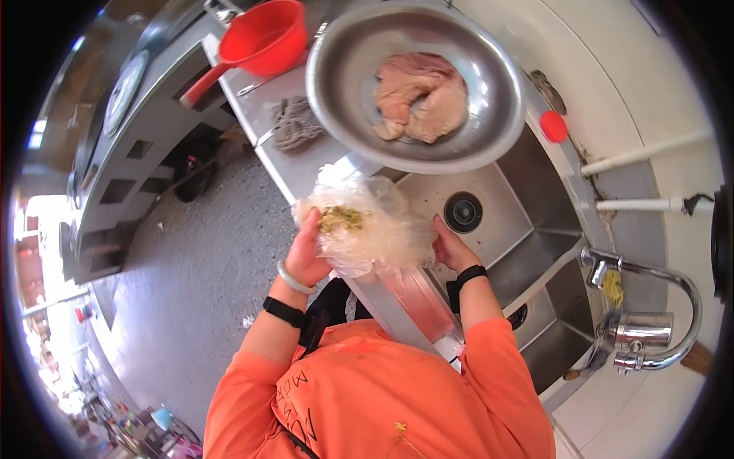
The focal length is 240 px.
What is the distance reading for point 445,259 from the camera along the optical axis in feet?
1.59

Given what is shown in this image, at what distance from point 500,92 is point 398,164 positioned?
243 mm

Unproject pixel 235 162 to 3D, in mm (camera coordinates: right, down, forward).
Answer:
(-751, -445, 1067)

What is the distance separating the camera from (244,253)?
46.42 inches

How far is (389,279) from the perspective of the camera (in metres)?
0.41

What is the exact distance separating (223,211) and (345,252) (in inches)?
47.11

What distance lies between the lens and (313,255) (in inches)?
13.13

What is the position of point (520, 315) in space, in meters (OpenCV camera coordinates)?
(0.474, 0.230, 0.626)

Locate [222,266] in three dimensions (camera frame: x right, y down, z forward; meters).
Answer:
(-0.916, 0.140, 1.216)

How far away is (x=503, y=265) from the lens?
0.56 metres

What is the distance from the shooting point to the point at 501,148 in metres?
0.28

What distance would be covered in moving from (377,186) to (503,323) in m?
0.30

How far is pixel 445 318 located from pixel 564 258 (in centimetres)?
30.7

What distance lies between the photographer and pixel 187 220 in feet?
4.01

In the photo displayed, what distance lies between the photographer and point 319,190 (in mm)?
325

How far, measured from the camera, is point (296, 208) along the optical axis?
334 millimetres
